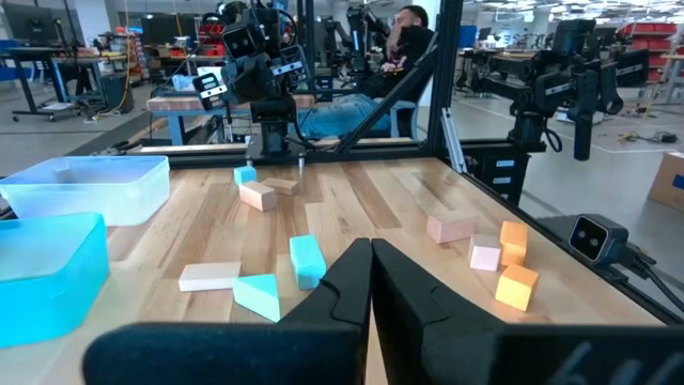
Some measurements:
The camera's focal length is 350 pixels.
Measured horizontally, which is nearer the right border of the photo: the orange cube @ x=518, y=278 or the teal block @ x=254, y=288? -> the orange cube
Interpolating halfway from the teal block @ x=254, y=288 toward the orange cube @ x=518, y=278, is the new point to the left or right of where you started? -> right
